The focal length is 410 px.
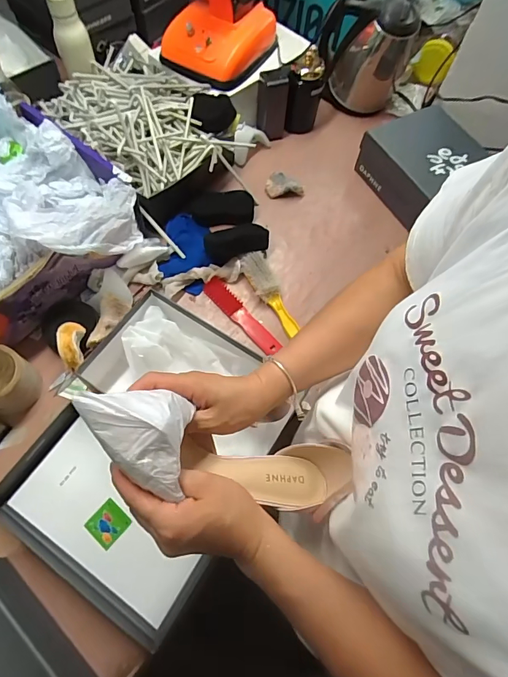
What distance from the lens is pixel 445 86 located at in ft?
2.880

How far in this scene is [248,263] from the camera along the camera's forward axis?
73.7 cm

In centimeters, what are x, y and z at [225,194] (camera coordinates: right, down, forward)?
(-5.9, -28.4, 79.1)

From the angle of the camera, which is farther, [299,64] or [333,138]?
[333,138]

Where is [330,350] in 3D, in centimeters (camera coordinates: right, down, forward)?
(7.6, 1.1, 41.6)

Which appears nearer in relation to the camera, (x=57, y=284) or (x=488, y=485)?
(x=488, y=485)

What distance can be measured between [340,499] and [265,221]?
1.935 feet

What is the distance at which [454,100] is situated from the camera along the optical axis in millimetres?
875

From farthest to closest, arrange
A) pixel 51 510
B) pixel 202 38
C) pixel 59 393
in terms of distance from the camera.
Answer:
1. pixel 202 38
2. pixel 59 393
3. pixel 51 510

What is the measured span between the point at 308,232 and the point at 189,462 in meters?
0.565

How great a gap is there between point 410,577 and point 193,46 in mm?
903

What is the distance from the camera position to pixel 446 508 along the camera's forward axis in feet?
0.767

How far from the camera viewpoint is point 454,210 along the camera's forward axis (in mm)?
334

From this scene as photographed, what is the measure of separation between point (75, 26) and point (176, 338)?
2.115 ft

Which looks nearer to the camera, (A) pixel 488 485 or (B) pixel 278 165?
(A) pixel 488 485

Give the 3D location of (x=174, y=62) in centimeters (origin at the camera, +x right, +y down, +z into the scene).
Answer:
(-16.3, -55.8, 80.1)

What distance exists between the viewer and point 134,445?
32.1 cm

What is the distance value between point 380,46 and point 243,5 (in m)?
0.293

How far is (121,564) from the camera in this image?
567 millimetres

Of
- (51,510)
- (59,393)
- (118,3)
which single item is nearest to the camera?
(51,510)

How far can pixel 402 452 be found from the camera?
0.271 meters

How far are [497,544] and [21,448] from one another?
0.618 meters

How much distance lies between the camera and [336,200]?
84.3 cm
